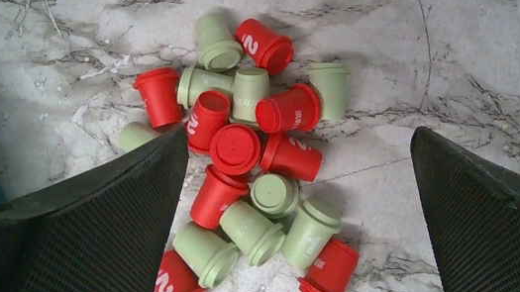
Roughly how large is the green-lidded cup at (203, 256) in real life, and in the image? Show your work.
Real span ≈ 4.7 cm
Endpoints: (174, 238), (229, 272)
Span in the image = √((229 - 174)² + (272 - 238)²) = 65 px
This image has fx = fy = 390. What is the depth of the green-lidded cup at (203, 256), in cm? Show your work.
Distance from the camera = focal length · real span / span in the image = 390 · 4.7 / 65 = 28.2 cm
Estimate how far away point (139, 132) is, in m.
0.300
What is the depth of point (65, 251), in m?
0.073
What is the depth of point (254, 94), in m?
0.288
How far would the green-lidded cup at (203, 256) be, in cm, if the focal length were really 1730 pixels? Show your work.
Distance from the camera = focal length · real span / span in the image = 1730 · 4.7 / 65 = 125.1 cm
